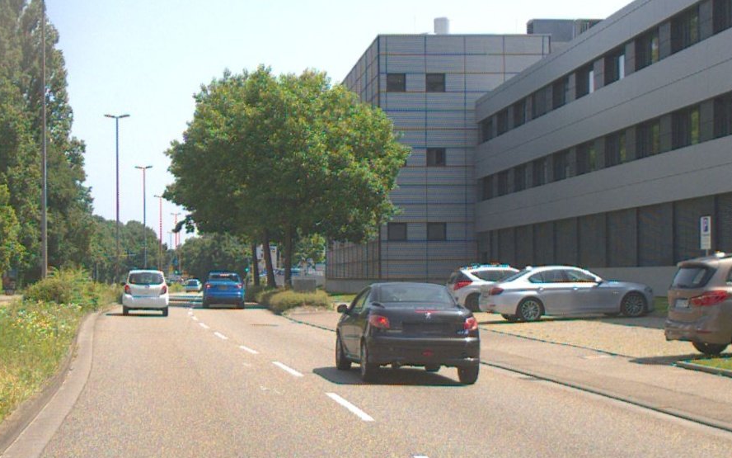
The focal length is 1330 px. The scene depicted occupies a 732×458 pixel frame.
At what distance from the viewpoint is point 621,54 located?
56.4 metres

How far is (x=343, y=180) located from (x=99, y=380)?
43.4 m

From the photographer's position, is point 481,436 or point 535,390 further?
point 535,390

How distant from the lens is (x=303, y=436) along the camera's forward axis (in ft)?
41.7

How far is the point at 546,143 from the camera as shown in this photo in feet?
218

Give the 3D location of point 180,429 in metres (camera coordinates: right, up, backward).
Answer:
(-1.83, -1.89, -13.01)

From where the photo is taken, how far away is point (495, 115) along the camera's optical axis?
77.9m

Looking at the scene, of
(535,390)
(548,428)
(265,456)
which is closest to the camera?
(265,456)

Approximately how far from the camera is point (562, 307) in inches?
1480

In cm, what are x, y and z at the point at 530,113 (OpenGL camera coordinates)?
(842, 566, -7016)

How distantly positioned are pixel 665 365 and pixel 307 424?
9.50m

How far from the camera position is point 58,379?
1729 centimetres

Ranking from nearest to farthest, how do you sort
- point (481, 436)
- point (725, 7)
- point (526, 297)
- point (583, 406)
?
point (481, 436)
point (583, 406)
point (526, 297)
point (725, 7)

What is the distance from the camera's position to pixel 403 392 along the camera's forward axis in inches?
696

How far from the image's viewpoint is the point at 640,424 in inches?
563

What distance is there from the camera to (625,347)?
85.0 ft

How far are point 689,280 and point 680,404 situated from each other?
7.01 meters

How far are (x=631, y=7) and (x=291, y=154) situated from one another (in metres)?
17.2

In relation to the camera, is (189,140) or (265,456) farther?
(189,140)

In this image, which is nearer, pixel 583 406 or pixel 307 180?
pixel 583 406

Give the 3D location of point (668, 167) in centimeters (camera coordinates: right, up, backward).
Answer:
(1090, 211, -4970)

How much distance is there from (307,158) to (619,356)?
3873cm

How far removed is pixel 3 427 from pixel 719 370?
11.5 meters
